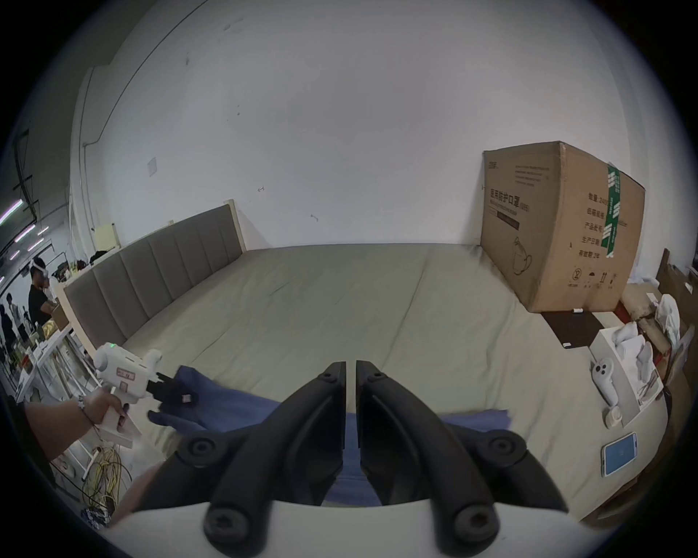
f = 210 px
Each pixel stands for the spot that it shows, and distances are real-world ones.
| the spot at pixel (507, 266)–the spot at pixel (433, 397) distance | 61.4 centimetres |
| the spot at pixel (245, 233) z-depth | 132.0 centimetres |
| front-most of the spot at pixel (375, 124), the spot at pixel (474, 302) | the spot at pixel (474, 302) |
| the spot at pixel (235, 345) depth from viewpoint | 50.9 centimetres |
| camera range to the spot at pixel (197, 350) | 49.4 centimetres |
